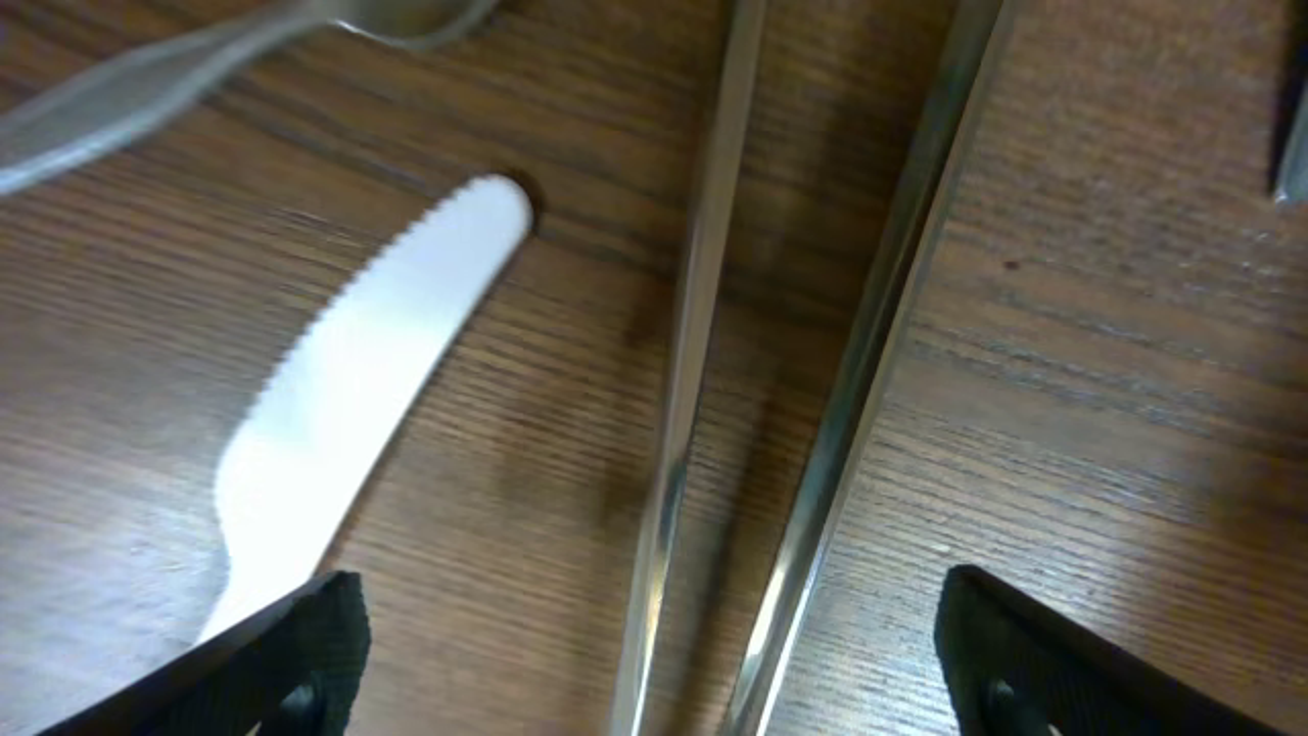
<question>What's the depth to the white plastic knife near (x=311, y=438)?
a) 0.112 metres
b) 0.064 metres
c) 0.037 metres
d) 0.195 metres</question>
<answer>a) 0.112 metres</answer>
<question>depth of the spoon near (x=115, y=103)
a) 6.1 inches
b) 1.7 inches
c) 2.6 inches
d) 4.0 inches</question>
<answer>d) 4.0 inches</answer>
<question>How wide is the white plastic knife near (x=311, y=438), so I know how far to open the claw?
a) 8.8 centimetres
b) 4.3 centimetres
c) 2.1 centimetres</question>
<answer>c) 2.1 centimetres</answer>
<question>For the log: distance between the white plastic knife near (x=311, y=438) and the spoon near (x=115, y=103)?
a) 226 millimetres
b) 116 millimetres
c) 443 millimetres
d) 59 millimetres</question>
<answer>d) 59 millimetres</answer>
